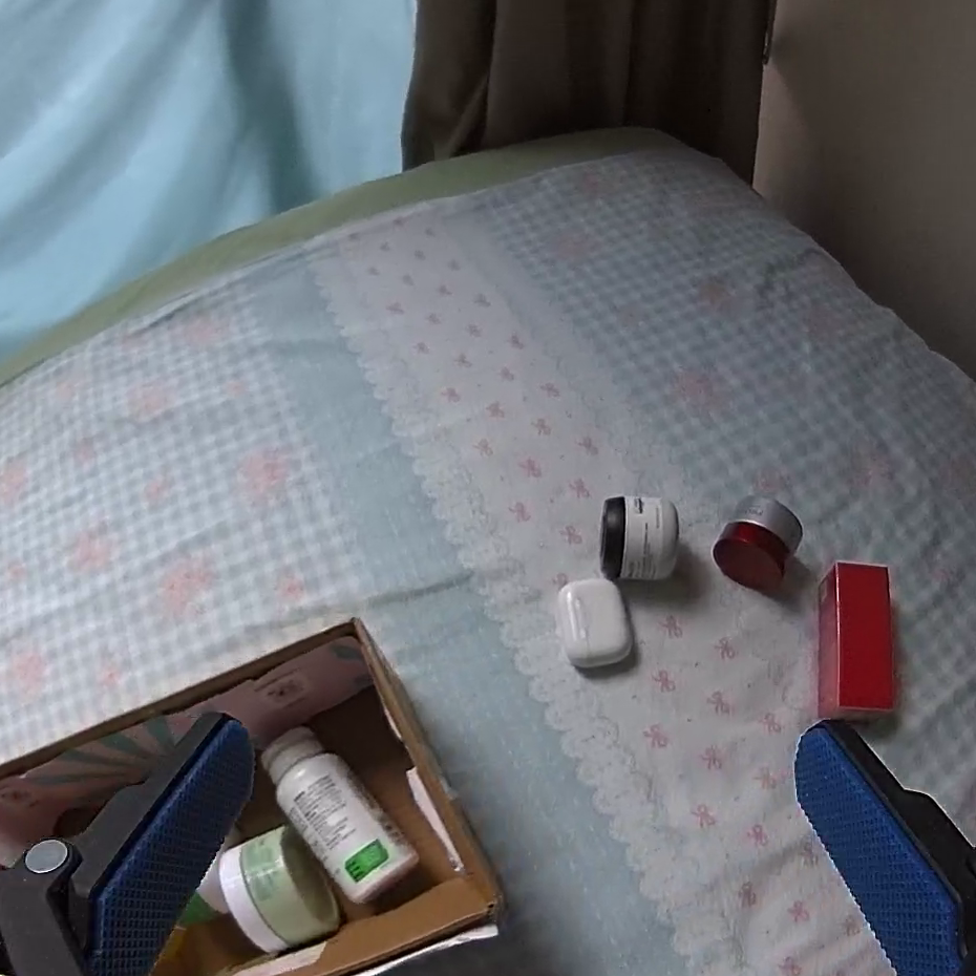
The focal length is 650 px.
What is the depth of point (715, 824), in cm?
35.9
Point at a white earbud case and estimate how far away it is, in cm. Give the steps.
Location: (594, 622)
Endpoints: (584, 579), (603, 668)
Apparent span = sqrt((603 - 584)^2 + (668 - 579)^2) = 91 px
Actual span ≈ 5.9 cm
Depth = focal length * actual span / apparent span = 650 * 5.9 / 91 = 42.1 cm
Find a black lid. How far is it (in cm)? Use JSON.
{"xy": [613, 539], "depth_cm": 40.5}
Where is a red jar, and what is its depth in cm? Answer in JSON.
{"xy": [757, 544], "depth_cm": 39.8}
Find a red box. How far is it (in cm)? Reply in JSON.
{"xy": [853, 638], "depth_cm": 37.7}
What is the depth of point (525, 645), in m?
0.420
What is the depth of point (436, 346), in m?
0.532
